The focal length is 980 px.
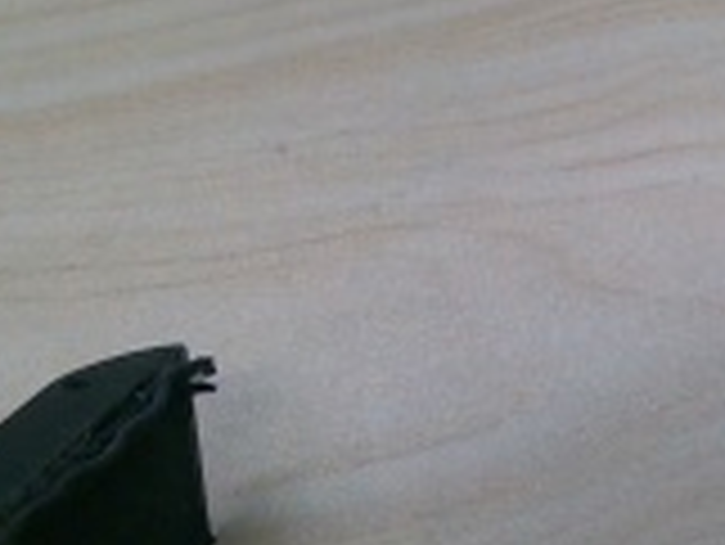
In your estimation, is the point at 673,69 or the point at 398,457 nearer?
the point at 398,457

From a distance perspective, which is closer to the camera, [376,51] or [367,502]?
[367,502]

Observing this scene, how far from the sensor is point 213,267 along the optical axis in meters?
0.12

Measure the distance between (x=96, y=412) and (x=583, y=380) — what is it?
0.169 ft

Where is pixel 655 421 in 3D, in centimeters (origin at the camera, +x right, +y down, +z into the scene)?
(3.2, 1.6, 10.2)

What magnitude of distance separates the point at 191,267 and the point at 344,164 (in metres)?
0.02

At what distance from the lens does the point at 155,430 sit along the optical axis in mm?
84

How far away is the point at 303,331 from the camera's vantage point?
11.5 centimetres

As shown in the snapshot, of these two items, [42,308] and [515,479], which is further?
[42,308]

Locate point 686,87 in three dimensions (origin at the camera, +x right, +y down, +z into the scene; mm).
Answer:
(43, -24, 126)

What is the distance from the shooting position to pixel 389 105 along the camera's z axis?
0.430 ft

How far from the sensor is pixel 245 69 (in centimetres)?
13.8

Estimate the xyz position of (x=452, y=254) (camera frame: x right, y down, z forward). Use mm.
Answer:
(11, -2, 118)

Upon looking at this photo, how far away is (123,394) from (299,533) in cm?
2.8

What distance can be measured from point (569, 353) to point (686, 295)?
1.6cm

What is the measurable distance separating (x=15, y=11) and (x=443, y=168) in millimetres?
67

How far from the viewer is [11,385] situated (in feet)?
0.39

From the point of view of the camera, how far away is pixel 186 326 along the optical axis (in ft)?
0.39

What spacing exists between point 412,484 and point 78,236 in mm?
53

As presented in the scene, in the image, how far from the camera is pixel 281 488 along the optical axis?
4.16 inches

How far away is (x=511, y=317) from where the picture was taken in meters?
0.11
